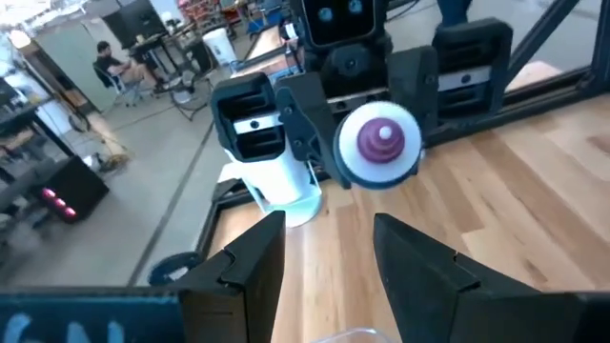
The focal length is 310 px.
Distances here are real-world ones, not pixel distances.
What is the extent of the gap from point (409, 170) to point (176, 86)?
525.8cm

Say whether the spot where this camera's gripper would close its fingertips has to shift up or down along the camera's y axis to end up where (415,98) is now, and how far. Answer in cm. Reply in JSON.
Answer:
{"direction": "up", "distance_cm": 6.3}

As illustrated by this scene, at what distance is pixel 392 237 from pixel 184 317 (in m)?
0.066

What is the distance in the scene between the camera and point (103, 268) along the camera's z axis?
2.292m

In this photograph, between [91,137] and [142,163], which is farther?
[91,137]

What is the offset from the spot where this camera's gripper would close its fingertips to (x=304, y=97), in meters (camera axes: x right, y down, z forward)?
(-0.012, -0.066, 0.078)

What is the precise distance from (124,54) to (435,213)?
5.698 meters

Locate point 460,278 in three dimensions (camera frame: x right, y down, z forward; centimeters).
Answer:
(3.1, 2.1, 6.3)

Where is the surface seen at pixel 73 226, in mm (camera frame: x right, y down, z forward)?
(-2321, 513, 3037)

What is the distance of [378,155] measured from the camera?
103 mm

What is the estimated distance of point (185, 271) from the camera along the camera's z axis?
53.4 centimetres

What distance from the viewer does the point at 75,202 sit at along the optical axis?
3.064 m

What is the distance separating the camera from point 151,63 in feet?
15.820

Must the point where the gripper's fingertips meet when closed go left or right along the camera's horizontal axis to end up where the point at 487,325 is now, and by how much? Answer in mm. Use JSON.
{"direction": "right", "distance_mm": 21}

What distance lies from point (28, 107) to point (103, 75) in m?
1.862

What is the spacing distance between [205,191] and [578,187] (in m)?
2.566

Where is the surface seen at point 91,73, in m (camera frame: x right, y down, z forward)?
(-3.377, -1.579, 4.770)

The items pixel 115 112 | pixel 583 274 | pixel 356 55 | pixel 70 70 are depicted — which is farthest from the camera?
pixel 115 112

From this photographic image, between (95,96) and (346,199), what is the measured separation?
564.5 cm

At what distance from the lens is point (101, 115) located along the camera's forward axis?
5.131m

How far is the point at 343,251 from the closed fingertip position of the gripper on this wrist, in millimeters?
370

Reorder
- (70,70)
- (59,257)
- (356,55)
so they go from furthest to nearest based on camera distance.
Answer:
(70,70)
(59,257)
(356,55)

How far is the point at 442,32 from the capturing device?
190 millimetres

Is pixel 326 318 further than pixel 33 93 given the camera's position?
No

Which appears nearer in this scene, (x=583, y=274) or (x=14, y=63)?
(x=583, y=274)

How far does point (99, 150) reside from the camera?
4136mm

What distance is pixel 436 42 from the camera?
19.2 cm
